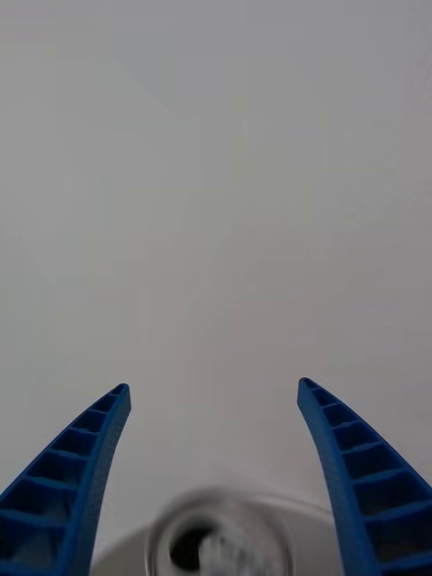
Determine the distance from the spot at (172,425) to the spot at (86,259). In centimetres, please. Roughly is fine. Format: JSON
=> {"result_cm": 14}
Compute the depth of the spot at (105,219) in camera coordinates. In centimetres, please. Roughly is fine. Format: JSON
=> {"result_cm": 26}
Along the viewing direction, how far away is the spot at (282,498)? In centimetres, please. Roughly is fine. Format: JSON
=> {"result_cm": 23}
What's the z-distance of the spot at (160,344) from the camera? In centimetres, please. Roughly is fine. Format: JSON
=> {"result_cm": 25}
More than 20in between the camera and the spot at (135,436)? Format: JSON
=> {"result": false}
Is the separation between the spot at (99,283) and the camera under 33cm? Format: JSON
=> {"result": true}
